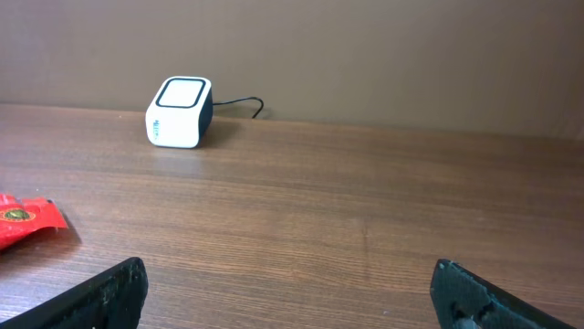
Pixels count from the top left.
how much to nudge the hand left or right for the red packet Answer: 27.2 centimeters left
Robot, how far forward along the gripper's axis is the red packet from your fingertips? Answer: 18.2 centimeters
